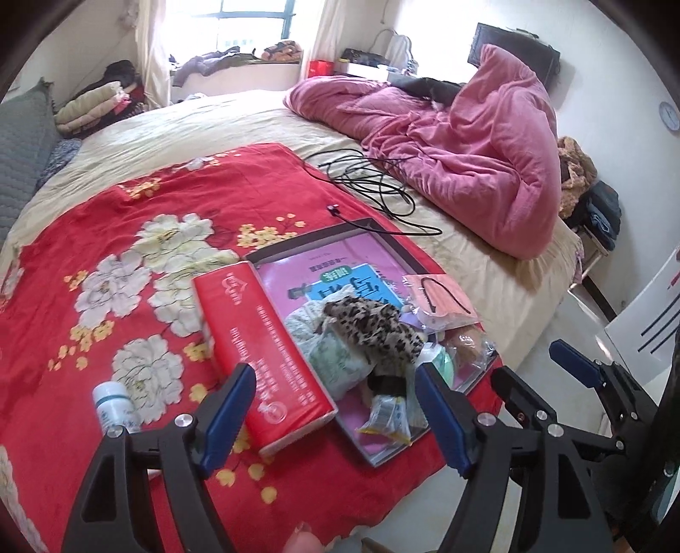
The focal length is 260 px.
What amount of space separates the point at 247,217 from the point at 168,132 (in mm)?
772

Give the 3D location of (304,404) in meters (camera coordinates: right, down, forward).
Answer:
(-0.026, 0.083, 0.190)

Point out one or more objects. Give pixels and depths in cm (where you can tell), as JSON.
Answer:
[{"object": "shallow dark-rimmed tray", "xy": [306, 238], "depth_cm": 38.4}, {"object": "red floral blanket", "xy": [106, 255]}, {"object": "white bottle", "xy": [113, 408]}, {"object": "red tissue pack", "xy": [264, 340], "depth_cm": 21.5}, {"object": "coiled black cable", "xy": [369, 182]}, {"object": "heaped pink duvet", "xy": [467, 149], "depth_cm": 52.0}]

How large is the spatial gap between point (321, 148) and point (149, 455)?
0.806m

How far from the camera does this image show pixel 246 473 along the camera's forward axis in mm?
205

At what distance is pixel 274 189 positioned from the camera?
501 millimetres

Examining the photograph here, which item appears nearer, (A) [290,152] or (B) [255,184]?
(B) [255,184]

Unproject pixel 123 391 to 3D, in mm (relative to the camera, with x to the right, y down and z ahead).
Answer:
(-234, 103, 200)

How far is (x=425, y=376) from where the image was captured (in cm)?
10.6

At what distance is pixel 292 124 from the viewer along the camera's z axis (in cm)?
81.9

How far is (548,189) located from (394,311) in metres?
0.410

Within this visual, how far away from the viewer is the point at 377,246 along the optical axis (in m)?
0.428

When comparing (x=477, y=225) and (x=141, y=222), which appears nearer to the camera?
(x=141, y=222)

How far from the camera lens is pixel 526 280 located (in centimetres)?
47.0

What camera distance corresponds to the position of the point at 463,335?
0.972 ft

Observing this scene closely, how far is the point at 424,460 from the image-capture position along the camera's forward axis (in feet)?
0.815

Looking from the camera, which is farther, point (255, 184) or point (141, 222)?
point (255, 184)

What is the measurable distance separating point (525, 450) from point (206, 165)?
2.317 ft
